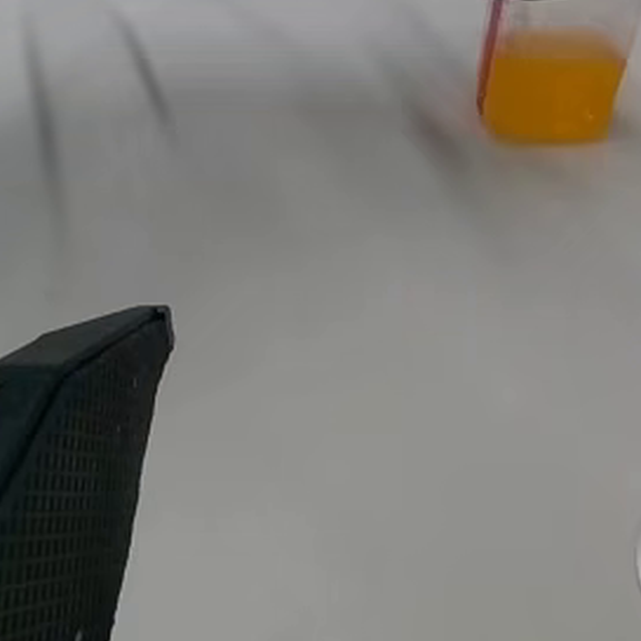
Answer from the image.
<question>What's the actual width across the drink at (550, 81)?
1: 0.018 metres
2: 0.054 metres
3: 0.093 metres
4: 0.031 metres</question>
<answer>2</answer>
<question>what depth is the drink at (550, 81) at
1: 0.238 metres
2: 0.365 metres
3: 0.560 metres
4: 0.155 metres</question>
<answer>2</answer>
